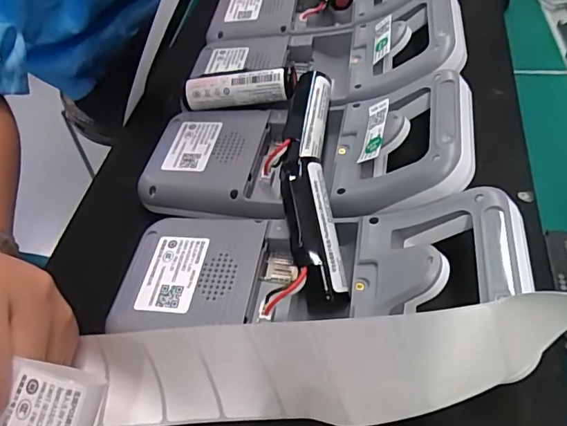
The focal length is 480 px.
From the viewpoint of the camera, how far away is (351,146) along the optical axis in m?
0.249

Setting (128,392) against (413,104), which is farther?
(413,104)

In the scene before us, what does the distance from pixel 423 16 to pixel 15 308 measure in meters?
0.271

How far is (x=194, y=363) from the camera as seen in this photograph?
18.8 centimetres

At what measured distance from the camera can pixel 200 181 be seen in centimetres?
25.3

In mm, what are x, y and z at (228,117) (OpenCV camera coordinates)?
(-32, -55, 281)

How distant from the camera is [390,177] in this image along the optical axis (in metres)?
0.216

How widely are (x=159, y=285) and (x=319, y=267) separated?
72 millimetres

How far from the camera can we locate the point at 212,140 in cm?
27.0

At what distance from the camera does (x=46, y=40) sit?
1.547 ft

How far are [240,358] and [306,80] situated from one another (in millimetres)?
158

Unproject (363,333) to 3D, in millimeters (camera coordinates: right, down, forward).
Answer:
(24, 36, 146)

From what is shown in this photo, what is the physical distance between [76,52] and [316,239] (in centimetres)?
54.1

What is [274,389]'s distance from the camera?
0.572 ft

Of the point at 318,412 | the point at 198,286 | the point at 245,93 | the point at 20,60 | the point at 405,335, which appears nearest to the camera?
the point at 405,335

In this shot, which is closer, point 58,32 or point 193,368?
point 193,368

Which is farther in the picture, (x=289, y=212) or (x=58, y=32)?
(x=58, y=32)

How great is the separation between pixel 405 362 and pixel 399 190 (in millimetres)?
88

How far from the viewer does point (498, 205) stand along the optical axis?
7.19 inches

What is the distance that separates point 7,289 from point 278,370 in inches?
3.87

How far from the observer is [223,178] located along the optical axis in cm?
25.0

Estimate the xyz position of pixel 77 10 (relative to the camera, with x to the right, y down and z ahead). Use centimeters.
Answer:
(-20.0, -19.6, 47.0)

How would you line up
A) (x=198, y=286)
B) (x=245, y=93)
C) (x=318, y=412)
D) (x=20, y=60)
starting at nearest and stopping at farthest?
(x=318, y=412)
(x=198, y=286)
(x=245, y=93)
(x=20, y=60)
